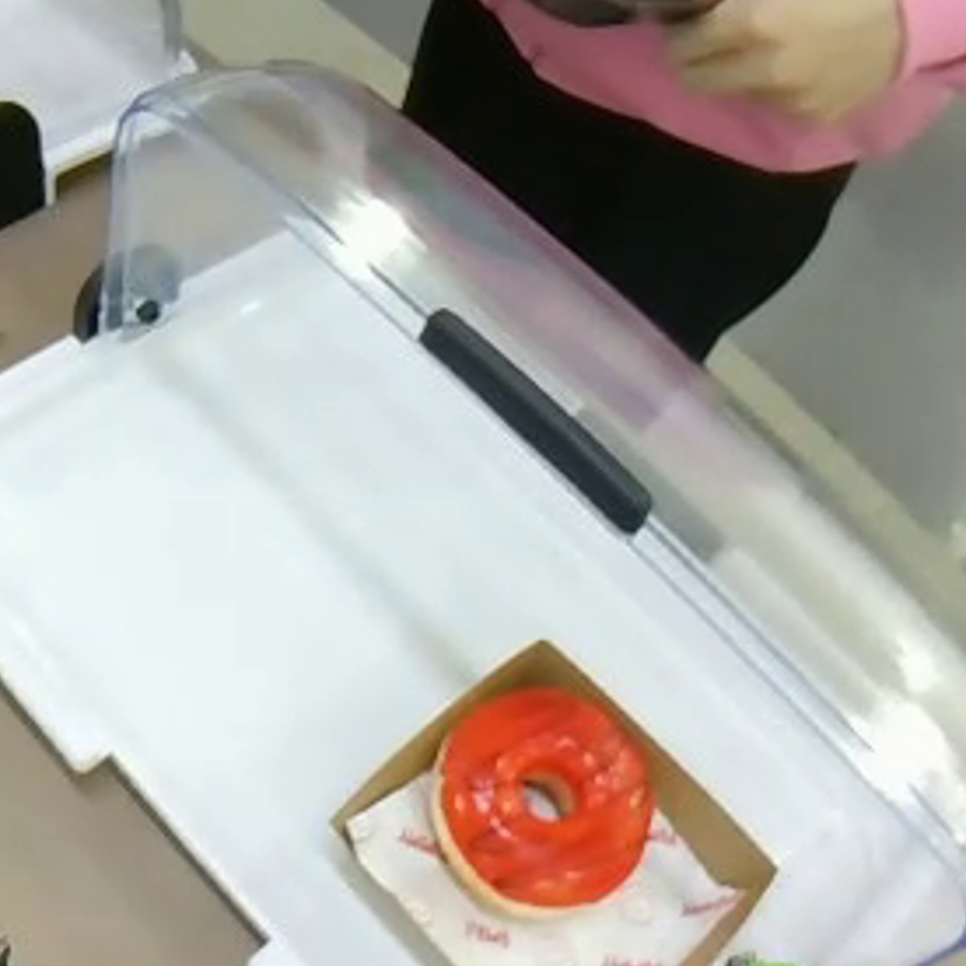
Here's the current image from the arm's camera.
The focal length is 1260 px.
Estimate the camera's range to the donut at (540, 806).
It's roughly 50.2 cm from the lens.
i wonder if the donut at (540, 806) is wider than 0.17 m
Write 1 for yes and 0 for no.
0
